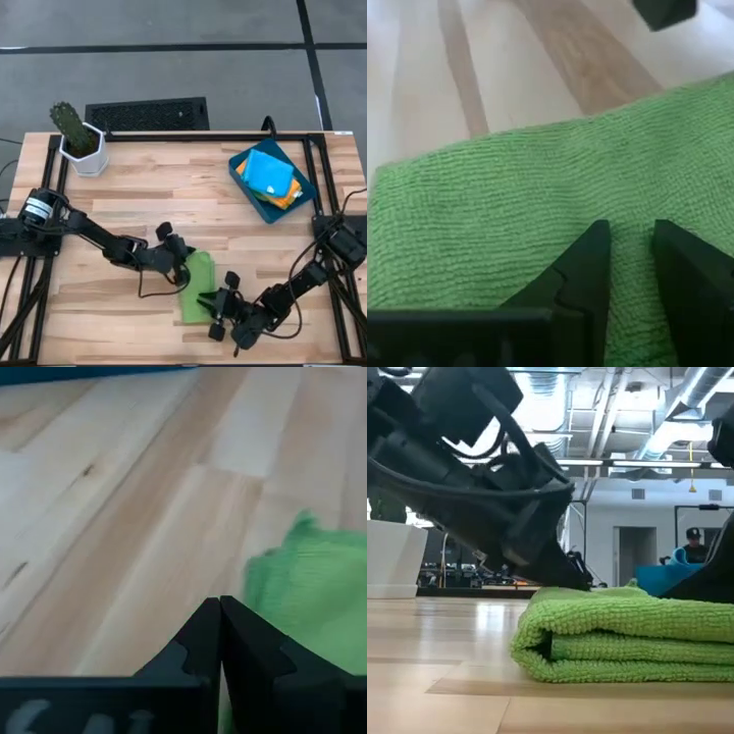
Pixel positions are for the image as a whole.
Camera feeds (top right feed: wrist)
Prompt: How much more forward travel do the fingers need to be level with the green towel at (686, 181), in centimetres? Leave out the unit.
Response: 1.1

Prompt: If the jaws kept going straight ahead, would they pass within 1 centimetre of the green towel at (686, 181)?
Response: no

